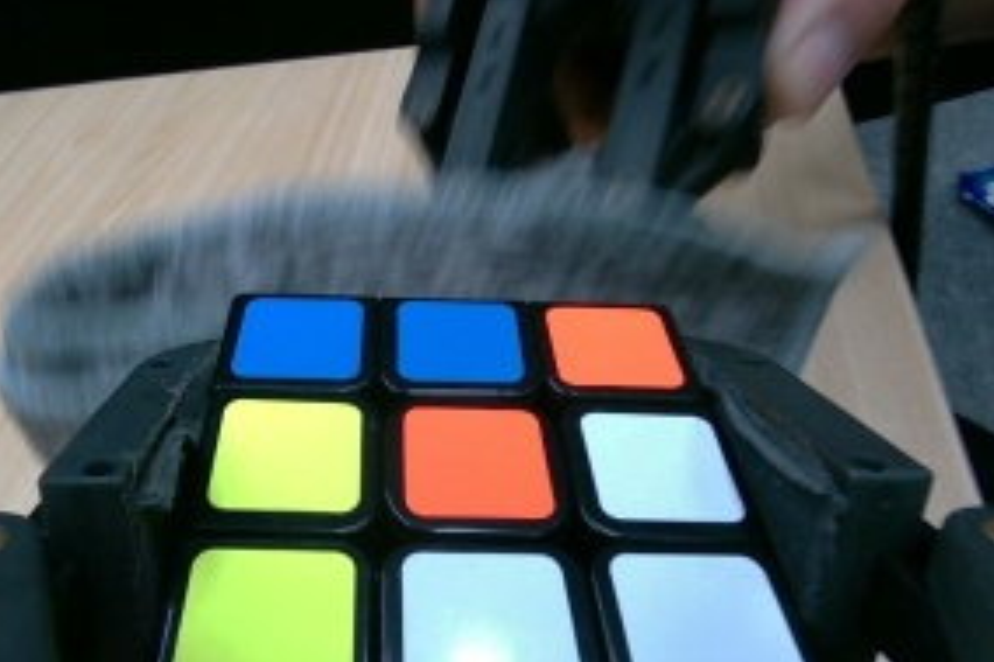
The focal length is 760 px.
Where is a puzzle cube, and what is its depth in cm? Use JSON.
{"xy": [481, 502], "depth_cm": 8.0}
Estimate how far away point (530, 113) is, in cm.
15.9
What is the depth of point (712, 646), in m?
0.069
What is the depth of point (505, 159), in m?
0.156
